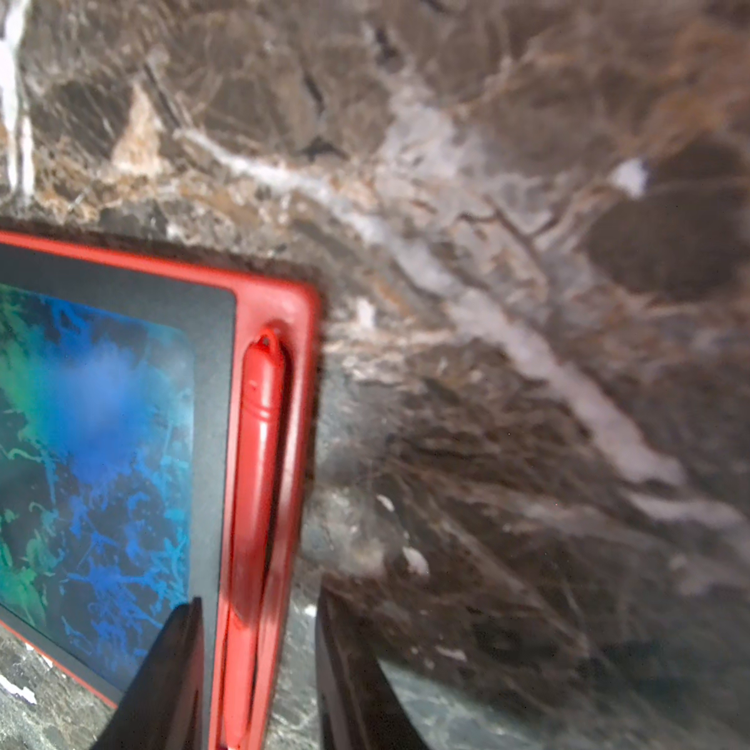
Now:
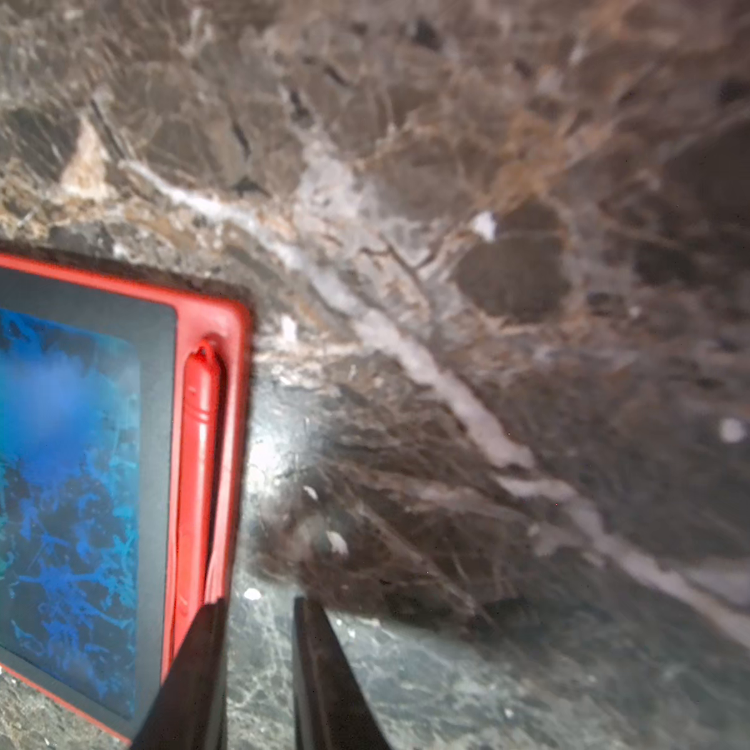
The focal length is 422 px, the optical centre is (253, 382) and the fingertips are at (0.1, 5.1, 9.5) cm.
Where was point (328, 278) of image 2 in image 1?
[416, 253]
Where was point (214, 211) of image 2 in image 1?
[280, 180]
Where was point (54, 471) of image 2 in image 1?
[103, 468]
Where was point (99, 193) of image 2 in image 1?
[152, 169]
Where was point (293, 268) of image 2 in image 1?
[373, 243]
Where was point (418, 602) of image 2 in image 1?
[514, 636]
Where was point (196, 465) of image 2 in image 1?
[254, 467]
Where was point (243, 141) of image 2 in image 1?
[316, 94]
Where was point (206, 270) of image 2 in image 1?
[269, 249]
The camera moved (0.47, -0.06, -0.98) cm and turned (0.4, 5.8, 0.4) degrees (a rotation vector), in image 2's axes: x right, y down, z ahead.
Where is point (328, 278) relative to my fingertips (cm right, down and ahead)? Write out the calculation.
Match in image 1: (416, 253)
Lens distortion: small
Without the rotation = (416, 253) rotated by (-0.4, -5.8, -0.4) degrees = (367, 259)
Parallax in x = 367 - 328 = 39 px
Pixels from centre = 367 - 253 = 114 px
Depth = (focal length · move right - pixels from centre · move ahead) / parallax = (422 · 0.47 - 114 · (-0.98)) / 39 = (198.34 - (-111.72)) / 39 = 310.06 / 39 = 8.0 cm
Right of the camera ≈ 1.4 cm
Down from the camera ≈ -1.8 cm
Offset = (right, down, depth) - fingertips = (1.4, -1.8, 8.0) - (0.1, 5.1, 9.5) = (1.3, -6.9, -1.5) cm
If I closed now, would that point be between the fingertips? no
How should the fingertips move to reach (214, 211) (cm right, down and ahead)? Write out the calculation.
Match in image 1: (280, 180)
Lens distortion: small
Without the rotation = (280, 180) rotated by (-0.4, -5.8, -0.4) degrees = (236, 184)
Parallax in y = 184 - 211 = -27 px
Pixels from centre = 184 - 382 = -198 px
Depth = (focal length · move down - pixels from centre · move ahead) / parallax = (422 · (-0.06) - (-198) · (-0.98)) / (-27) = (-25.32 - 194.04) / (-27) = -219.36 / (-27) = 8.1 cm
Right of the camera ≈ -0.8 cm
Down from the camera ≈ -3.1 cm
Offset = (right, down, depth) - fingertips = (-0.8, -3.1, 8.1) - (0.1, 5.1, 9.5) = (-0.9, -8.2, -1.4) cm
If I closed now, would that point be between the fingertips? no
